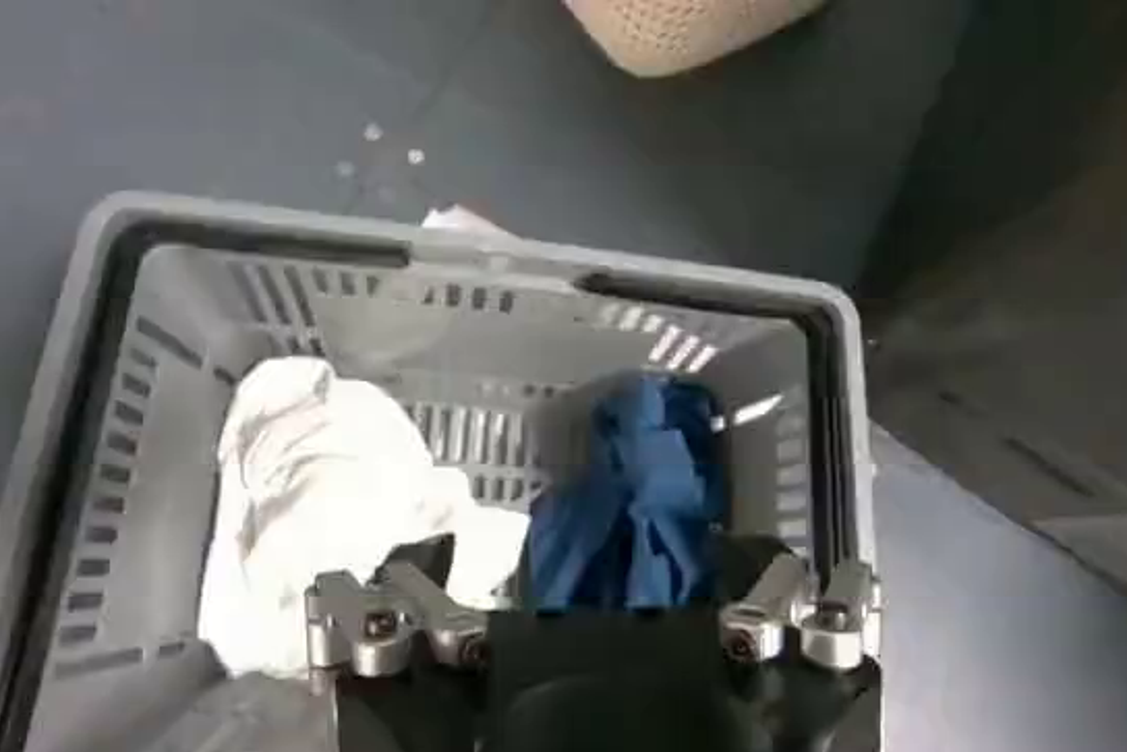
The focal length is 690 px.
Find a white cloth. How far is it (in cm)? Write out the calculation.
Pixel: (297, 438)
Edge pixels: (219, 510), (521, 545)
Span in pixels = √((521 - 219)² + (545 - 510)²) = 304 px
Physical span ≈ 18.9 cm
Distance = focal length · physical span / span in pixels = 690 · 18.9 / 304 = 42.9 cm
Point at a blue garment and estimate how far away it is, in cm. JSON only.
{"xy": [610, 554], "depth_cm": 41.9}
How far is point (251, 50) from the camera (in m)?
0.52
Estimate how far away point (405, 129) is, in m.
0.51
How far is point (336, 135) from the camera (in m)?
0.50
